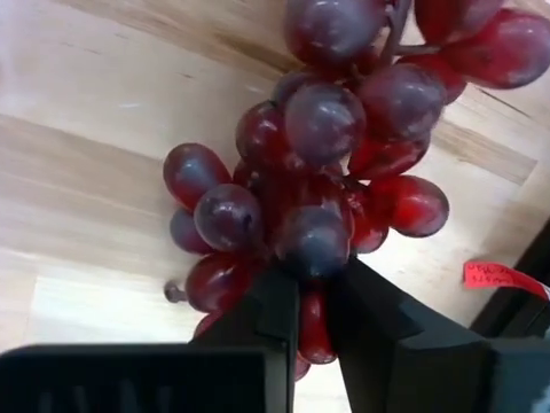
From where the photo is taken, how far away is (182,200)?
0.10 m

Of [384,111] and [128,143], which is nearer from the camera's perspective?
[384,111]

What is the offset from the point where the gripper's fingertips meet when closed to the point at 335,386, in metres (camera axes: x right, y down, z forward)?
(0.015, 0.069, 0.070)

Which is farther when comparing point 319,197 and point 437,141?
point 437,141

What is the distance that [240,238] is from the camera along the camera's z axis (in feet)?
0.31

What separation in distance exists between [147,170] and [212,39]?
0.04 metres

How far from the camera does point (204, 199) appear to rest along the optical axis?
95mm

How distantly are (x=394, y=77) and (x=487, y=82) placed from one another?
24 millimetres

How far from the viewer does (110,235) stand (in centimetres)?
12.8

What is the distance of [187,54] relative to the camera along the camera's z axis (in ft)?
0.34

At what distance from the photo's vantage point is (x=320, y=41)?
0.08 meters

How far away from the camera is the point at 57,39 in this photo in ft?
0.33

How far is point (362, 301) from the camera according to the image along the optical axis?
7.3cm

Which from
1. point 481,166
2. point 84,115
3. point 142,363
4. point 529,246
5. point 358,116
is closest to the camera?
point 142,363

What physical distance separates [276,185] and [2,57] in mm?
80

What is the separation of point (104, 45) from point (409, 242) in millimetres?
122

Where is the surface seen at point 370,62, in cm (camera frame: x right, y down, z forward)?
(2.3, -3.5, 8.9)

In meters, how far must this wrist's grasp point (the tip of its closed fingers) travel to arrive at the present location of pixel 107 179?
0.07

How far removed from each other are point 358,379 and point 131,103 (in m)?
0.09

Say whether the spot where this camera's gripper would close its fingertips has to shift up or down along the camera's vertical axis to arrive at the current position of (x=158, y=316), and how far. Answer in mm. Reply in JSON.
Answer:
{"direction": "down", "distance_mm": 25}

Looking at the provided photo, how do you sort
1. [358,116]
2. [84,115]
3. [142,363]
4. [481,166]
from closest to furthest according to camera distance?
[142,363]
[358,116]
[84,115]
[481,166]

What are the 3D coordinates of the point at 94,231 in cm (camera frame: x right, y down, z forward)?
(-6.0, 0.8, 12.6)

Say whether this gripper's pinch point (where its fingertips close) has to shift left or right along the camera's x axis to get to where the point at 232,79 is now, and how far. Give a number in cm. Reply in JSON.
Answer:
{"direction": "left", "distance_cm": 2.6}

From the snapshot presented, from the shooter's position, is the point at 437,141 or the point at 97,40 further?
the point at 437,141

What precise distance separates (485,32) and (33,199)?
13.2cm

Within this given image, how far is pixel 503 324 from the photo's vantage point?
163mm

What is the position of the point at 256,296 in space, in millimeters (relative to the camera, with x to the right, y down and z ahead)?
(-4, 18, 74)
